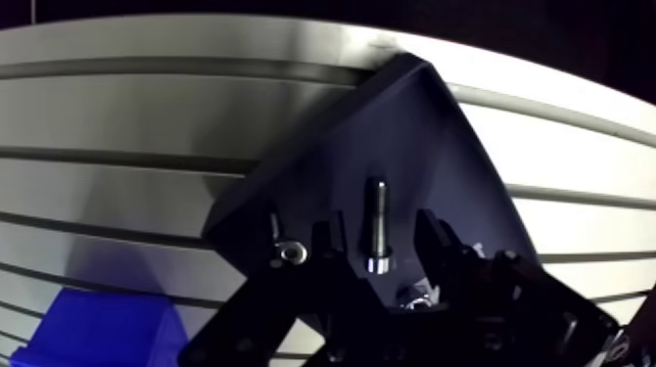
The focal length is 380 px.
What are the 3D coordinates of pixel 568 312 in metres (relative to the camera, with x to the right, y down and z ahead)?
(0.077, 0.041, 0.097)

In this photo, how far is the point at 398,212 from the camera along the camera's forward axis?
0.633 ft

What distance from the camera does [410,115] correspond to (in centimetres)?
16.9

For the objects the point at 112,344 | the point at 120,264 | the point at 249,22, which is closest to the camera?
the point at 249,22

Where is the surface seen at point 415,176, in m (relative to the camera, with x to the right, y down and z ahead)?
(0.044, -0.003, 0.184)

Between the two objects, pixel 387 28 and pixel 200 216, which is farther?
pixel 200 216

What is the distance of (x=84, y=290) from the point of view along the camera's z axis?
218 mm

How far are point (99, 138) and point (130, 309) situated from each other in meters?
0.11

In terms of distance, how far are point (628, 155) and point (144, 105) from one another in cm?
29.4

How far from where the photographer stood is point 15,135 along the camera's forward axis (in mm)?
162

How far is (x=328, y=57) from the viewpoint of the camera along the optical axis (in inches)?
6.32

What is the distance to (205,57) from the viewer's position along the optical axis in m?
0.16

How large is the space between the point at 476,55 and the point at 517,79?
0.03 meters

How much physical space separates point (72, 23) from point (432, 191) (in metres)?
0.20

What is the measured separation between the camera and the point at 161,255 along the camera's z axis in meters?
0.21

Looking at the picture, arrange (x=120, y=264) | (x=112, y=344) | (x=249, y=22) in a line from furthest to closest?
(x=120, y=264) → (x=112, y=344) → (x=249, y=22)

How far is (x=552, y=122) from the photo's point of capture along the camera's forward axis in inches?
7.11

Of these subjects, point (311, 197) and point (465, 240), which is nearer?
point (311, 197)

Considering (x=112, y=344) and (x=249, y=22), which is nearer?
(x=249, y=22)

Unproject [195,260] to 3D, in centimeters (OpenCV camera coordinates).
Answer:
(-7.8, 4.6, 20.9)

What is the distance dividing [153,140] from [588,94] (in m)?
0.24

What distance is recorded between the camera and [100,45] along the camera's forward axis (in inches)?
5.81

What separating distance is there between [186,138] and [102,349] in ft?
0.43
